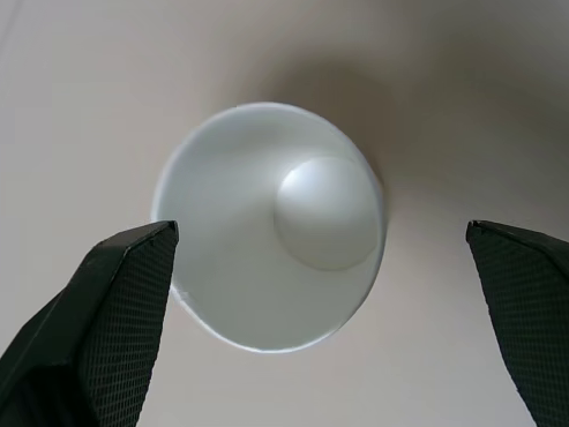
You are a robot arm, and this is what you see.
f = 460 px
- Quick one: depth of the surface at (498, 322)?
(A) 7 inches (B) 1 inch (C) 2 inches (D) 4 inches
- D
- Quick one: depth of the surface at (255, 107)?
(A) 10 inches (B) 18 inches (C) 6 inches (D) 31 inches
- C
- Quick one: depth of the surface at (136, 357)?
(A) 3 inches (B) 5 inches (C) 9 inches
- A
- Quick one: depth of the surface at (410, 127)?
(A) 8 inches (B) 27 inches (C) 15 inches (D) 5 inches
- A
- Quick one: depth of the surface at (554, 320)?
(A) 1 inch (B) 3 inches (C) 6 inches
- B
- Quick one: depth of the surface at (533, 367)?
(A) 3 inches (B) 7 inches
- A
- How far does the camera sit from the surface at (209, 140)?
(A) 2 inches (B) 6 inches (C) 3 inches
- B
